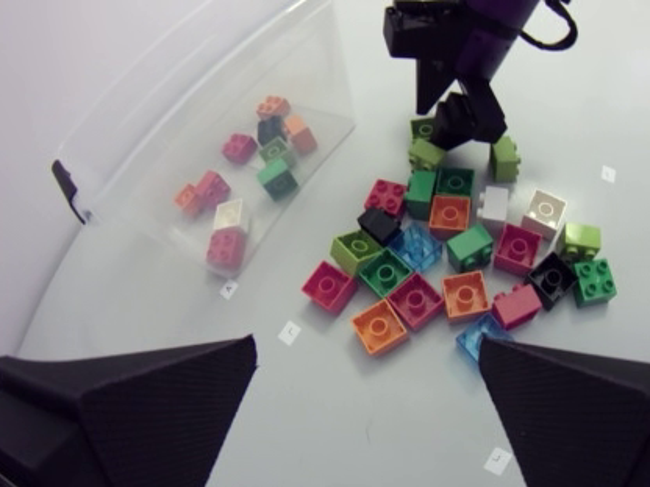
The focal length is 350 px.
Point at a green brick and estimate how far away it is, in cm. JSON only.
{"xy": [469, 247], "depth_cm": 25.8}
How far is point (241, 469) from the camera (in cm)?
24.9
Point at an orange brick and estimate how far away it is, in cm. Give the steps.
Pixel: (378, 328)
Opposite edges: (362, 339), (397, 317)
Size in pixels = √((397 - 362)² + (339 - 317)²) = 41 px
Physical size ≈ 3.2 cm
Depth = focal length × physical size / size in pixels = 350 × 3.2 / 41 = 27.3 cm
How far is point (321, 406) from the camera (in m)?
0.261
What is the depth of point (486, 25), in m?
0.207
